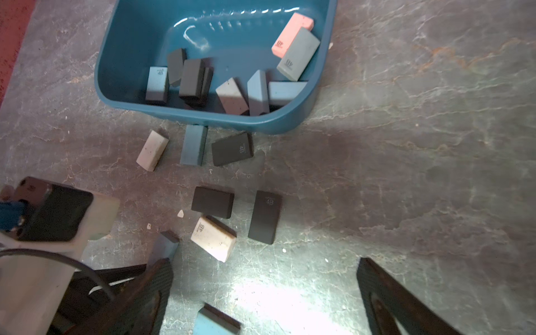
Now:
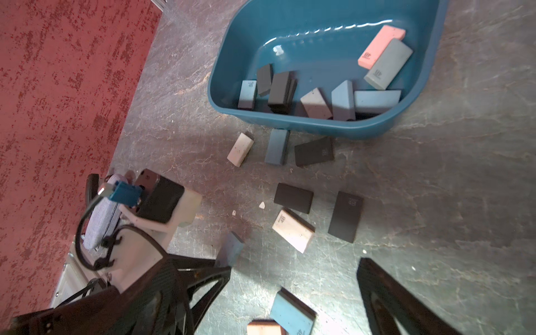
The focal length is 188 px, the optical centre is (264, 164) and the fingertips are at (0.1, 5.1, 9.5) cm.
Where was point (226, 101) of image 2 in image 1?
[129, 93]
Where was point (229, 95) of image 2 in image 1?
[134, 85]
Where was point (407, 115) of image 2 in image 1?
[318, 108]
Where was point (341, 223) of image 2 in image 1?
[261, 224]
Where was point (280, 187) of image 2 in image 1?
[198, 191]
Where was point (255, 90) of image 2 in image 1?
[166, 79]
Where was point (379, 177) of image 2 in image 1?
[295, 172]
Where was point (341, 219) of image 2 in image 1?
[261, 219]
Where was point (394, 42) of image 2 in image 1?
[302, 31]
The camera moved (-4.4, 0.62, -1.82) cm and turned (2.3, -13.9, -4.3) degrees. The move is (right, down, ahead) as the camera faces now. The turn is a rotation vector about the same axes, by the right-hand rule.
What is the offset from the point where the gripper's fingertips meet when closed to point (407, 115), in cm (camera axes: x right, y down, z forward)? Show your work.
Same point in image 1: (318, 108)
Lens distortion: small
With the camera's turn undone = (318, 108) rotated by (-2.3, 13.9, 4.3) degrees = (376, 117)
Shift in x = 376 - 407 = -31 px
Pixels from centre = 376 - 264 = 112 px
Depth = (focal length × move right - pixels from centre × move ahead) / shift = (188 × (-4.4) - 112 × (-1.82)) / (-31) = (-827.2 - (-203.84)) / (-31) = -623.36 / (-31) = 20.1 cm
Right of the camera ≈ 15.3 cm
Down from the camera ≈ -4.9 cm
From the fingertips = (right, down, depth) - fingertips = (15.3, -4.9, 20.1) - (0.1, 5.1, 9.5) = (15.2, -10.0, 10.6) cm
Is that point where the fingertips would close? no
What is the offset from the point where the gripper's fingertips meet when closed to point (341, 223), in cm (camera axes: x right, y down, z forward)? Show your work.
Same point in image 1: (261, 224)
Lens distortion: small
With the camera's turn undone = (261, 224) rotated by (-2.3, 13.9, 4.3) degrees = (303, 235)
Shift in x = 303 - 341 = -38 px
Pixels from centre = 303 - 264 = 39 px
Depth = (focal length × move right - pixels from centre × move ahead) / shift = (188 × (-4.4) - 39 × (-1.82)) / (-38) = (-827.2 - (-70.98)) / (-38) = -756.22 / (-38) = 19.9 cm
Right of the camera ≈ 8.1 cm
Down from the camera ≈ 5.8 cm
From the fingertips = (right, down, depth) - fingertips = (8.1, 5.8, 19.9) - (0.1, 5.1, 9.5) = (8.0, 0.7, 10.4) cm
Is that point where the fingertips would close? no
